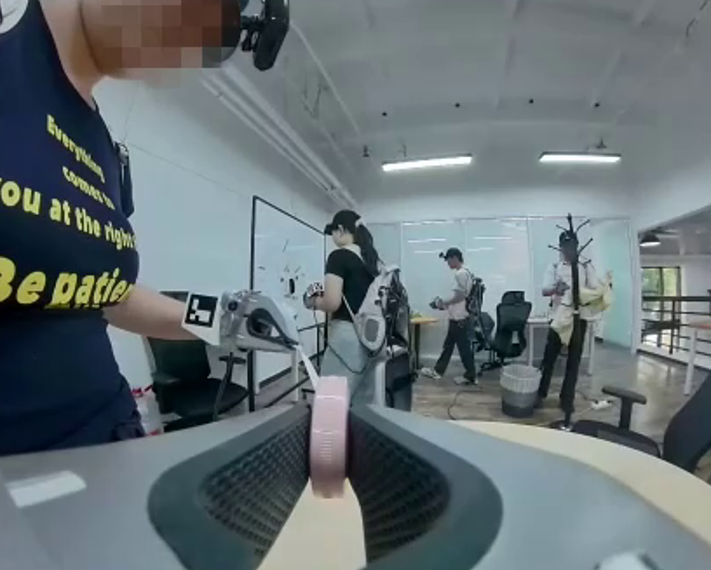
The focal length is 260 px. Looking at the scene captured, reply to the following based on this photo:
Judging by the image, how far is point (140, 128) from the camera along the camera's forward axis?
139.1 centimetres

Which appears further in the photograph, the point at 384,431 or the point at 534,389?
the point at 534,389

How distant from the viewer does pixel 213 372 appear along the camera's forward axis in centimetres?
188.8

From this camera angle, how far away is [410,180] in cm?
459.4

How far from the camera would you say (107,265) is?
0.179 metres

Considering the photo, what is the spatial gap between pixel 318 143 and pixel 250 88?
2.010 m

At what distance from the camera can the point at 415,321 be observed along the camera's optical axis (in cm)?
356.4

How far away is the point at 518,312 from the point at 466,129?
2.811m

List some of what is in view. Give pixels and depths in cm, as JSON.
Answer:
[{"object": "small pink round tape measure", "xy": [330, 438], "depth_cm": 9.7}]

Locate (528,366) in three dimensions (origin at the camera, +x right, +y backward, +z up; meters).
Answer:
(1.676, -2.259, -0.790)

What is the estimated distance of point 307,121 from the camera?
10.471ft

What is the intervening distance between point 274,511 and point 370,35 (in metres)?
3.297

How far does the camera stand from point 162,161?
164.0 centimetres

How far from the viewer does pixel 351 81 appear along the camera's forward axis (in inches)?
107.18

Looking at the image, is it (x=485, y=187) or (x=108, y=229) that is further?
(x=485, y=187)

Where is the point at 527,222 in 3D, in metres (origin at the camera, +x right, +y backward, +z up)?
(2.917, -3.997, 1.041)

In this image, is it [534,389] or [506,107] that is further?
[506,107]

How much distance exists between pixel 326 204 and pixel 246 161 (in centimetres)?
220.1
